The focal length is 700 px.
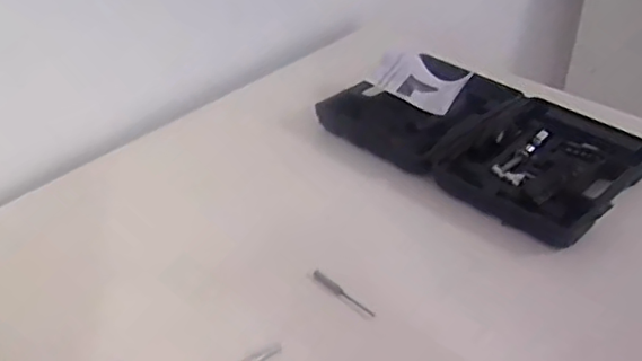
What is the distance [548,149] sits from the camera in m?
0.761

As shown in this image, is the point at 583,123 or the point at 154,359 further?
the point at 583,123

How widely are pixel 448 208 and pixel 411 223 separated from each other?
42mm

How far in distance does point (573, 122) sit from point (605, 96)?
1.267 m

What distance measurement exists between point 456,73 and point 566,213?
0.257m

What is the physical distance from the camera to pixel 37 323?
556mm

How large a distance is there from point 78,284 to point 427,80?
1.518ft

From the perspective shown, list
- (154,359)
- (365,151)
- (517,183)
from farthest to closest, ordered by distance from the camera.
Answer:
(365,151) > (517,183) > (154,359)

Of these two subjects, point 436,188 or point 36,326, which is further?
point 436,188

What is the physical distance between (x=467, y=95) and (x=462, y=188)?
0.560 feet

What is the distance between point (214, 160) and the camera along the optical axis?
29.85 inches

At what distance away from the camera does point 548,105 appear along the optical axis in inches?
31.01

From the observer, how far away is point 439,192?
0.701m

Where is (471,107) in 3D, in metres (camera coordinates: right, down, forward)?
(0.175, -0.085, 0.810)

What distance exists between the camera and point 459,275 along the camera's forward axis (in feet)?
2.130

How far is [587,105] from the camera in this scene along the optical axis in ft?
2.622

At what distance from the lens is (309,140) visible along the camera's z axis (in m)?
0.778

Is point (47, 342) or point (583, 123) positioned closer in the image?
point (47, 342)

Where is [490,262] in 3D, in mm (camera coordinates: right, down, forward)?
(159, 77, 652)

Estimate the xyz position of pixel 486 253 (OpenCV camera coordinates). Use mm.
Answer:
(157, 69, 657)

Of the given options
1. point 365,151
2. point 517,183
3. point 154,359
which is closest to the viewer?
point 154,359

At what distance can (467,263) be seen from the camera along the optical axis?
654mm

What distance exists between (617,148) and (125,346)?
52.4 cm
